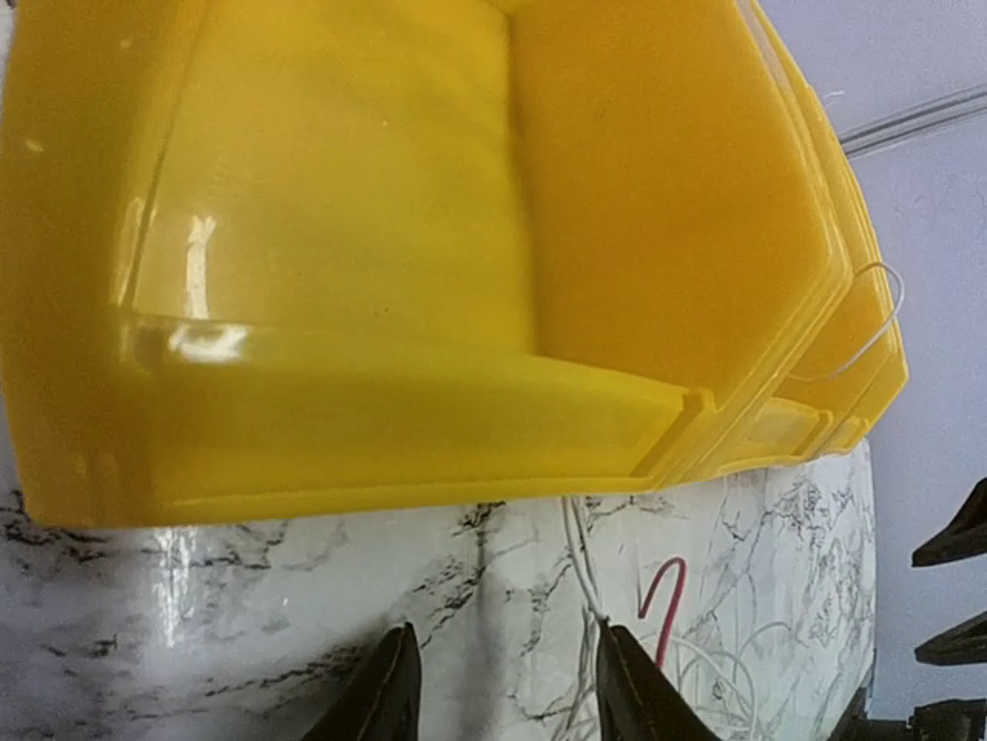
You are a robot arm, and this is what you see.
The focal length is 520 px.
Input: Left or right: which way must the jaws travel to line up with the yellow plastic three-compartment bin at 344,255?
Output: Going by the photo, left.
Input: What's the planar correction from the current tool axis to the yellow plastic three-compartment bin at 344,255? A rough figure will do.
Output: It's 3 centimetres to the left and 7 centimetres up in the gripper's frame.
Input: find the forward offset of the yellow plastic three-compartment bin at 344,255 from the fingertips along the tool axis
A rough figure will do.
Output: About 4 centimetres.
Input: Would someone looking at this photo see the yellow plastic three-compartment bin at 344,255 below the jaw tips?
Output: No.
